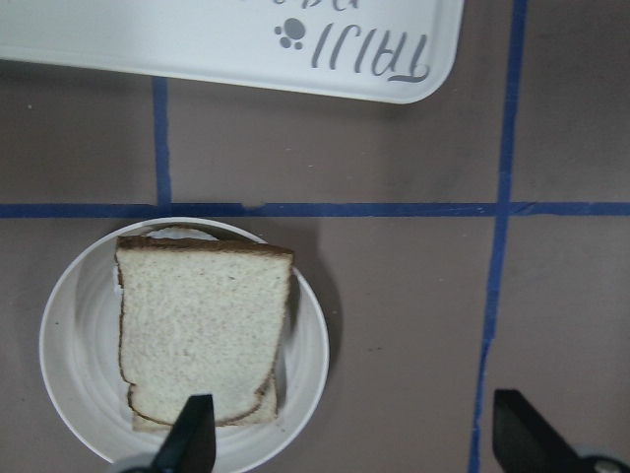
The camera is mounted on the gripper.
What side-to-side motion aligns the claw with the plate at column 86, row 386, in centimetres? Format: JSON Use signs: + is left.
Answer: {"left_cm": 18.4}
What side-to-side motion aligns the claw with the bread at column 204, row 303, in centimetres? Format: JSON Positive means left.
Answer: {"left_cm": 8.7}
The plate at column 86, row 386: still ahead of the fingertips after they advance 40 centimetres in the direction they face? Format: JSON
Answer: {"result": false}
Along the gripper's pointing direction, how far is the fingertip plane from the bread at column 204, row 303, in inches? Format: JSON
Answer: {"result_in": 5.5}
